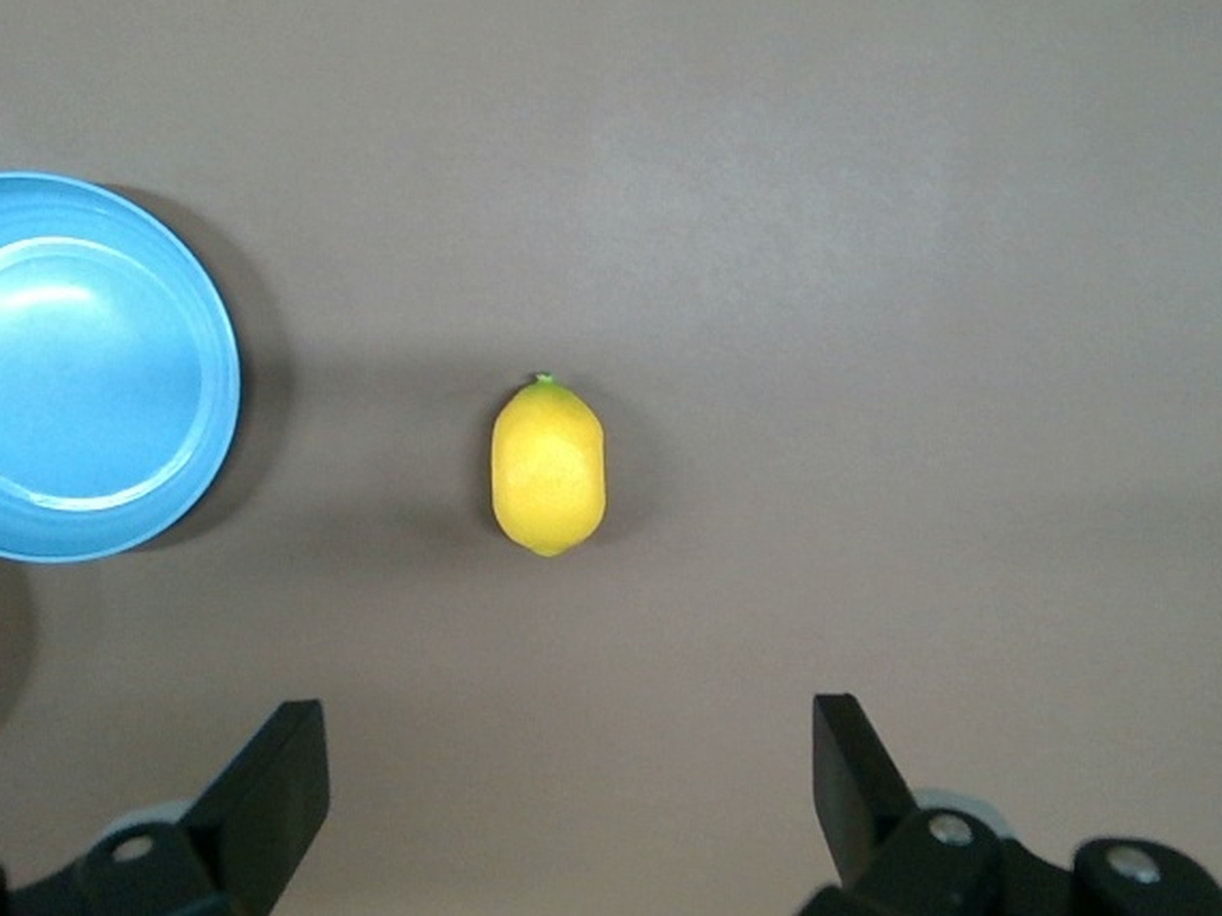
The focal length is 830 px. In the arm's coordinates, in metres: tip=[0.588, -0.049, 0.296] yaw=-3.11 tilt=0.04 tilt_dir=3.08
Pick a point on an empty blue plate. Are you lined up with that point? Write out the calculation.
Empty blue plate: at (75, 369)
Where the gripper would land: (579, 468)
Offset right in the picture ≈ -0.264 m
Offset up in the picture ≈ 0.049 m
Picture right, in the arm's axes = (cos(yaw), sin(yaw)) = (cos(-3.11), sin(-3.11)) = (-1.000, -0.032)
Picture up, in the arm's axes = (-sin(yaw), cos(yaw)) = (0.032, -1.000)
Move = offset right × picture right + offset up × picture up = -0.264 × (-1.000, -0.032) + 0.049 × (0.032, -1.000) = (0.266, -0.041) m
Goal = tip + move = (0.588, -0.049) + (0.266, -0.041) = (0.854, -0.090) m
Distance to move = √(0.266² + (-0.041)²) = 0.269 m
Lined up (within 0.02 m)? 0.269 ≥ 0.02, so no
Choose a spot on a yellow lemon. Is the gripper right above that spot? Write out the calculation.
Yellow lemon: at (546, 469)
Where the gripper would land: (579, 468)
Offset right in the picture ≈ -0.016 m
Offset up in the picture ≈ 0.001 m
Picture right, in the arm's axes = (cos(yaw), sin(yaw)) = (cos(-3.11), sin(-3.11)) = (-1.000, -0.032)
Picture up, in the arm's axes = (-sin(yaw), cos(yaw)) = (0.032, -1.000)
Move = offset right × picture right + offset up × picture up = -0.016 × (-1.000, -0.032) + 0.001 × (0.032, -1.000) = (0.016, 0.000) m
Goal = tip + move = (0.588, -0.049) + (0.016, 0.000) = (0.604, -0.049) m
Distance to move = √(0.016² + 0.000²) = 0.016 m
Lined up (within 0.02 m)? 0.016 < 0.02, so yes
